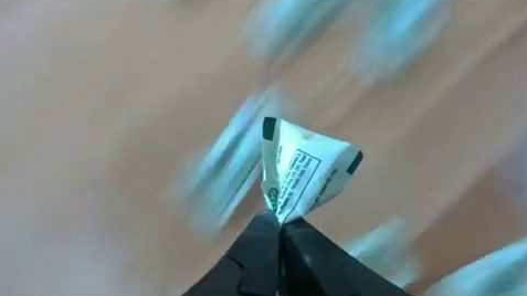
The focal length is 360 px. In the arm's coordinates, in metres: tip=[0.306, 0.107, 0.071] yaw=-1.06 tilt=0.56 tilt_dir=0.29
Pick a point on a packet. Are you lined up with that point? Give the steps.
Packet: at (311, 160)
Where the gripper would land: (251, 234)
Error right in the image ≈ 0.005 m
Error up in the image ≈ 0.020 m
Image right, in the arm's axes = (cos(yaw), sin(yaw)) = (cos(-1.06), sin(-1.06)) = (0.489, -0.872)
Image up, in the arm's axes = (-sin(yaw), cos(yaw)) = (0.872, 0.489)
Move = error right × image right + error up × image up = 0.005 × (0.489, -0.872) + 0.020 × (0.872, 0.489) = (0.020, 0.005) m
Goal = tip + move = (0.306, 0.107) + (0.020, 0.005) = (0.326, 0.112) m
Length of the move = √(0.020² + 0.005²) = 0.021 m
Lined up (within 0.02 m)? 0.021 ≥ 0.02, so no
